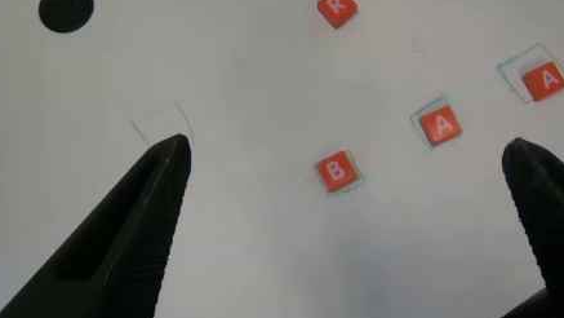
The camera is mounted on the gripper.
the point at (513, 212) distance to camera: 38.9 cm.
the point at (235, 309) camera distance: 39.0 cm.
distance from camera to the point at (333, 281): 38.8 cm.
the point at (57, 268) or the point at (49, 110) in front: The point at (57, 268).
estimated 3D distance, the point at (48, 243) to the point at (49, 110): 13.4 cm.
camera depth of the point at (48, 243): 41.4 cm.
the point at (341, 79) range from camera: 42.5 cm.
